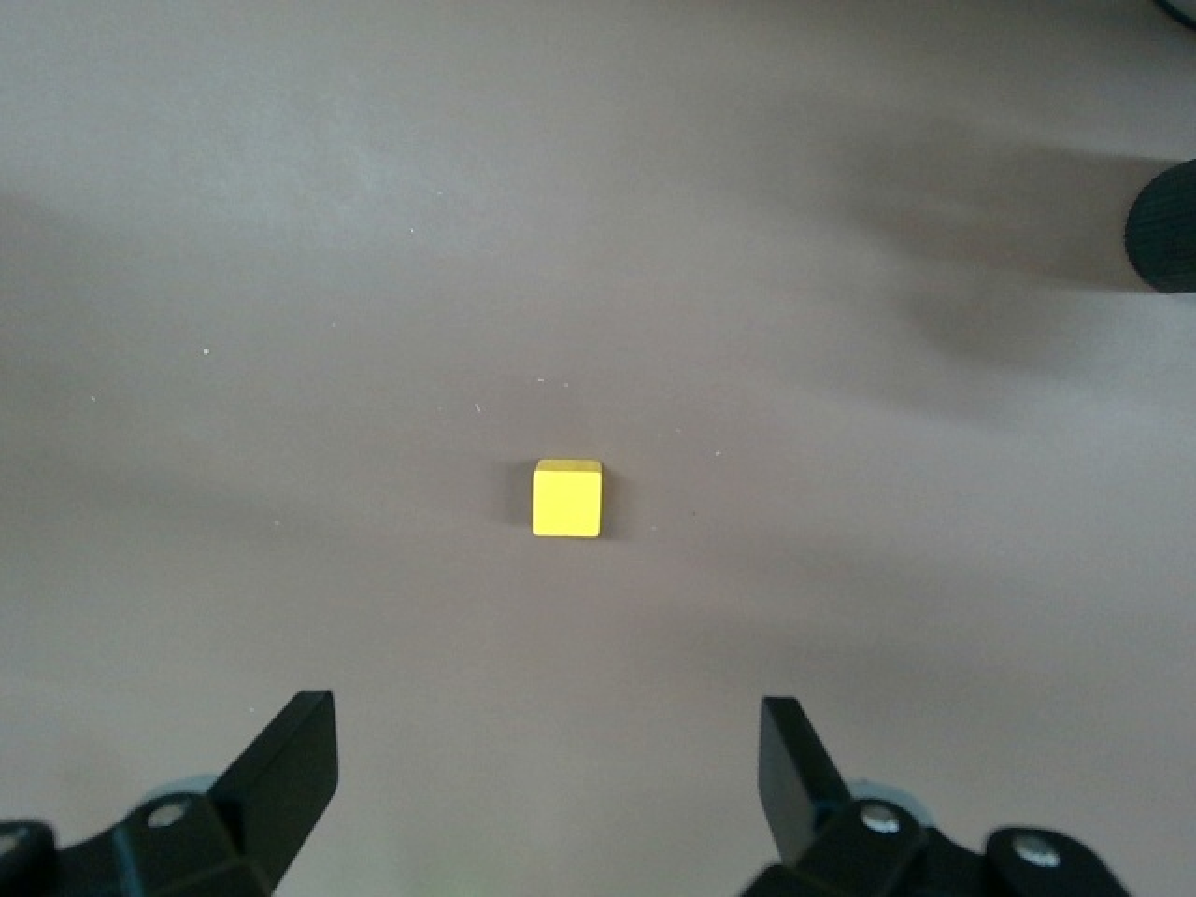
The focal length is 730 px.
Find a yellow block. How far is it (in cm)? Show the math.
Pixel: (567, 486)
Edges: (533, 498), (600, 498)
Size in pixels = 600 − 533 = 67 px
Actual size ≈ 4.9 cm
Depth = focal length × actual size ÷ size in pixels = 730 × 4.9 ÷ 67 = 53.4 cm
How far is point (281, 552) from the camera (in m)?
0.597
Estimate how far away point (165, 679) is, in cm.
61.8
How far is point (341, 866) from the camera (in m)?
0.646
